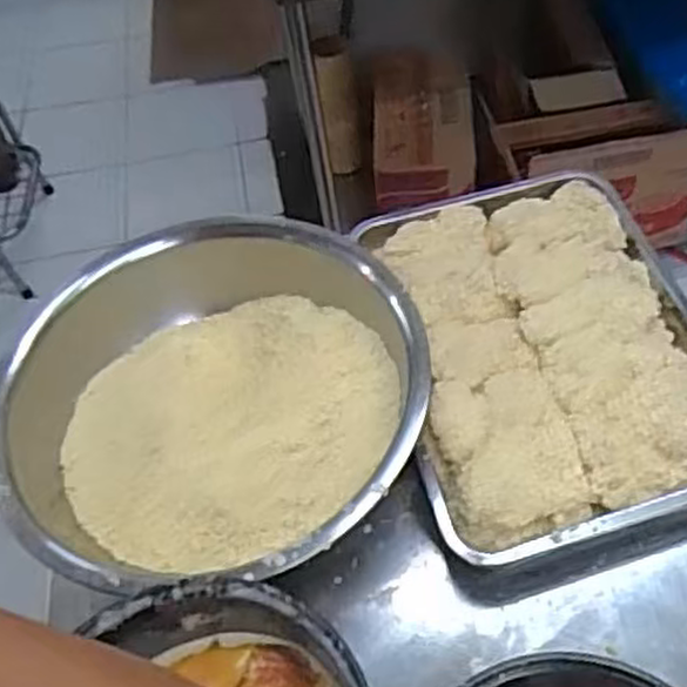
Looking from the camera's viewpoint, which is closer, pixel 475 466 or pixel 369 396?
pixel 475 466

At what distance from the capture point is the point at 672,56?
5.042 ft

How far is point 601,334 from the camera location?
728mm

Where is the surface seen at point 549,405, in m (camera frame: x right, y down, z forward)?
(0.171, 0.050, 0.689)

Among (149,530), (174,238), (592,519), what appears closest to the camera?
(592,519)

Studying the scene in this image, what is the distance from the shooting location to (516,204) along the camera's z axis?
2.788 feet

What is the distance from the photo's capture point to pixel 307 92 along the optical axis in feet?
5.860

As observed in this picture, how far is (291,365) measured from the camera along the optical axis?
77.7cm

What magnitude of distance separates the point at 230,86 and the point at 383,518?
1758 mm

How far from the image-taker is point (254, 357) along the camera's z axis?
0.800 metres

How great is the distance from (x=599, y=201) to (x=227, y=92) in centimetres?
154.9

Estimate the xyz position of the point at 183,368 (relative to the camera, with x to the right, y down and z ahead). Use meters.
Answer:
(-0.143, 0.021, 0.799)

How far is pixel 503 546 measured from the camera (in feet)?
2.156

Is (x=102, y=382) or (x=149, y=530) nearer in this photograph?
(x=149, y=530)

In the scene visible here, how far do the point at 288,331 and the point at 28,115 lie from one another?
176.8cm

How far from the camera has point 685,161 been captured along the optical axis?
5.169ft

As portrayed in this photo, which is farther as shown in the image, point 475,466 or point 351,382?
point 351,382

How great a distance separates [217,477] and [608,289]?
38.8 cm

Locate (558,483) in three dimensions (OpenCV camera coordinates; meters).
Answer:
(0.167, 0.106, 0.646)

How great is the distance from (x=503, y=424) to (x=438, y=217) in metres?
0.260

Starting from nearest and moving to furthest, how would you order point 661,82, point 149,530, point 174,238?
1. point 149,530
2. point 174,238
3. point 661,82

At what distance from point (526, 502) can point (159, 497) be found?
0.992 ft

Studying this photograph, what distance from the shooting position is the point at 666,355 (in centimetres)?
70.6
